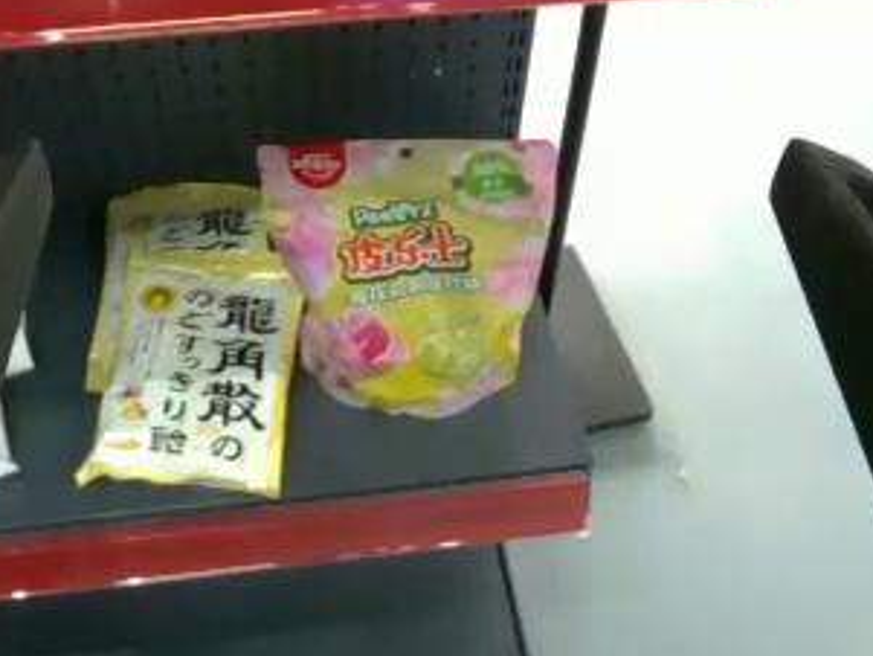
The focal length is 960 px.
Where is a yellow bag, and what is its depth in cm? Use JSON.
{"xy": [198, 367], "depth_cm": 67.1}
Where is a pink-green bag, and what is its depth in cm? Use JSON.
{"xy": [410, 265], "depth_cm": 60.1}
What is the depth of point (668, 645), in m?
1.097
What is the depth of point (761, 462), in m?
1.245
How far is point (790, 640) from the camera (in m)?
1.103
